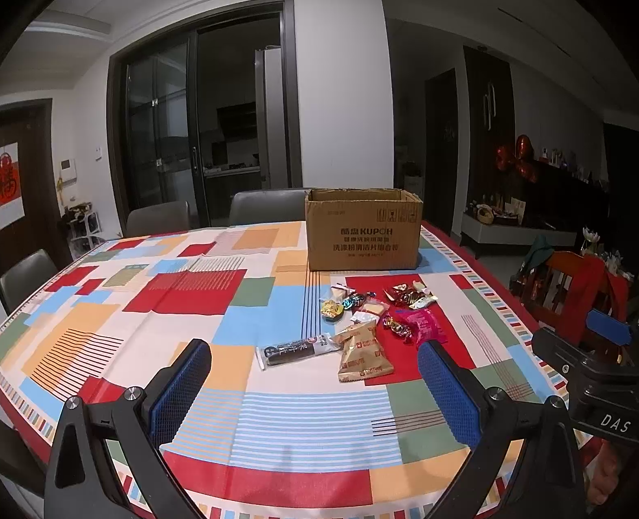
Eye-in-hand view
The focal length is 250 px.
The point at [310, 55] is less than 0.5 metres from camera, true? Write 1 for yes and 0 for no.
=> 0
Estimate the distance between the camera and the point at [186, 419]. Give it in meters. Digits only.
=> 0.21
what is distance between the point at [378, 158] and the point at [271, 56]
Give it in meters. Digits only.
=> 1.08
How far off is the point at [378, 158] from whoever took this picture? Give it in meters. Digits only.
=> 1.49
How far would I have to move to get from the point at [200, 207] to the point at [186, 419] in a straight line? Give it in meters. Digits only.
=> 1.76
